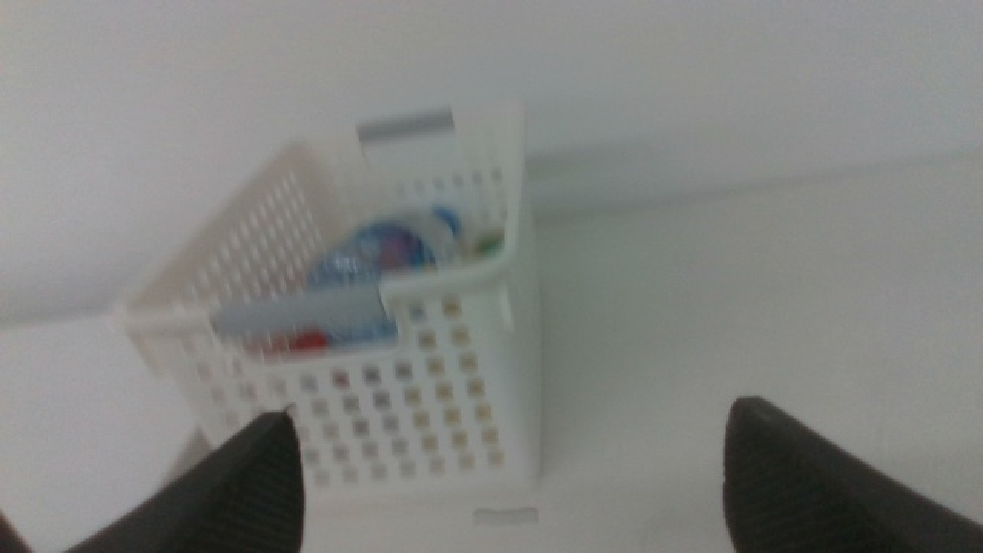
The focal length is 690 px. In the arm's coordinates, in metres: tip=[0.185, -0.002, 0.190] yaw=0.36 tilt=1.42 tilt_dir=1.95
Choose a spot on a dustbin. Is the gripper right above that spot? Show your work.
Dustbin: pixel (461, 400)
Going straight down, the gripper lands: below the image
Error right in the image ≈ -0.036 m
Error up in the image ≈ 0.162 m
Image right, in the arm's axes = (cos(yaw), sin(yaw)) = (cos(0.36), sin(0.36)) = (0.936, 0.352)
Image up, in the arm's axes = (-sin(yaw), cos(yaw)) = (-0.352, 0.936)
Move = error right × image right + error up × image up = -0.036 × (0.936, 0.352) + 0.162 × (-0.352, 0.936) = (-0.091, 0.139) m
New position = tip + move = (0.185, -0.002) + (-0.091, 0.139) = (0.094, 0.137) m
Distance to move = √((-0.091)² + 0.139²) = 0.166 m
Lined up (within 0.02 m)? 0.166 ≥ 0.02, so no
